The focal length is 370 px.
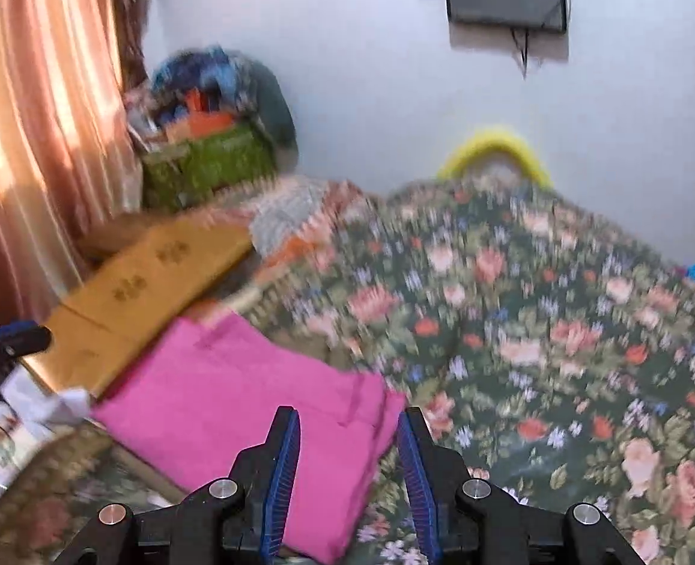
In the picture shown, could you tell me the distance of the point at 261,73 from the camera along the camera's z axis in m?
1.35

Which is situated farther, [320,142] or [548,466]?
[320,142]

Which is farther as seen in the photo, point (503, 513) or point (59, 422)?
point (59, 422)

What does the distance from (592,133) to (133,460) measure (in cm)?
146.1

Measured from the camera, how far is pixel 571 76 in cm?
94.7

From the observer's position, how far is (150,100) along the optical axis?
4.596 feet

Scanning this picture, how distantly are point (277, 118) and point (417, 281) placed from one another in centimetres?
128.2

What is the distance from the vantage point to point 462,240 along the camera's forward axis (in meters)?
0.53

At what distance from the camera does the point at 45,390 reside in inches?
19.25

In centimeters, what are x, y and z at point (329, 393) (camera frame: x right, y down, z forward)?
(-1.5, 9.1, 29.7)

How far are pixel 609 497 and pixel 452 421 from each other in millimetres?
149

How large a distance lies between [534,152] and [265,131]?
3.606ft

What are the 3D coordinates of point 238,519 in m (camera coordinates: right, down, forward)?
(-0.023, 0.049, 0.064)

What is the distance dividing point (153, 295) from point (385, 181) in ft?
3.71

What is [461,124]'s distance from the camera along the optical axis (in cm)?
125.0

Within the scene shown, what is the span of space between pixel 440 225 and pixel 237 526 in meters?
0.55

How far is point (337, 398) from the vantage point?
0.29 m

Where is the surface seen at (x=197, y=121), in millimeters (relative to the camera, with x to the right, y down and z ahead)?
(-601, -673, 1328)

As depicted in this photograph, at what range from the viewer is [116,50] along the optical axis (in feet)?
4.30

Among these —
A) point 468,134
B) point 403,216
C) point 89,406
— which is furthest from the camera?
point 468,134

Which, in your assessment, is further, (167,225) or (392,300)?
(167,225)

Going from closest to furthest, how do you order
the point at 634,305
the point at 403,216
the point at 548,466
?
the point at 548,466 < the point at 634,305 < the point at 403,216

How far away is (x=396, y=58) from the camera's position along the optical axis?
1.21 meters
